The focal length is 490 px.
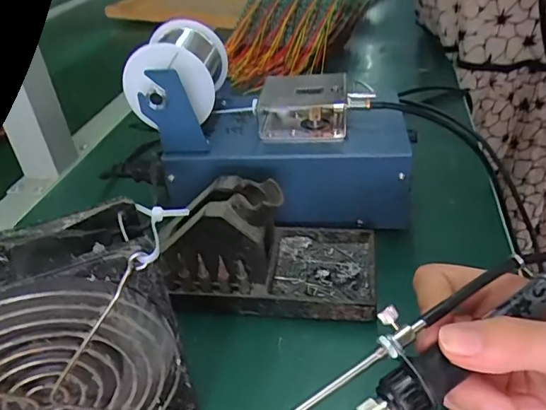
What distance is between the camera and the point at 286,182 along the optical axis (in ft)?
1.177

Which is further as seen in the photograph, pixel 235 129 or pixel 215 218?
pixel 235 129

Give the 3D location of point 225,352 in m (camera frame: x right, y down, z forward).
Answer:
(-0.029, 0.088, 0.296)

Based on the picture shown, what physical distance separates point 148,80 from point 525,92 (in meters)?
0.511

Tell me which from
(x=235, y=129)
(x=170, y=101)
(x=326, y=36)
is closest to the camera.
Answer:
(x=170, y=101)

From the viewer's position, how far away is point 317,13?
704 millimetres

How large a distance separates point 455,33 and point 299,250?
451 mm

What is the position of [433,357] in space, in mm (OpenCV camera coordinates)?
(64, 60, 195)

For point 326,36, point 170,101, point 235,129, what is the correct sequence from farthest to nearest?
point 326,36 → point 235,129 → point 170,101

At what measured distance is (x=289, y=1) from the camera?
2.455 ft

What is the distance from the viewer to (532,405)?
0.207 meters

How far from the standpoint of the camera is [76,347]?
0.199m

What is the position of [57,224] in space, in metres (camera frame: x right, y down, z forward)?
(-0.090, 0.008, 0.207)

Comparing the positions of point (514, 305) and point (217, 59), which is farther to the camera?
point (217, 59)

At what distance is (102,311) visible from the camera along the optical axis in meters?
0.195

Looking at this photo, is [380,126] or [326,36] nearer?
[380,126]

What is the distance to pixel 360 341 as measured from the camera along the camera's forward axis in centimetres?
29.8

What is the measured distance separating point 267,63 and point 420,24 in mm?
263

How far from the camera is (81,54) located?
1164 millimetres

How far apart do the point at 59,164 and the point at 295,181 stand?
260 millimetres

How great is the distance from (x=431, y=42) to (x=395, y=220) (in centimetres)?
45.8

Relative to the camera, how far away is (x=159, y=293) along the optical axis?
0.210 m
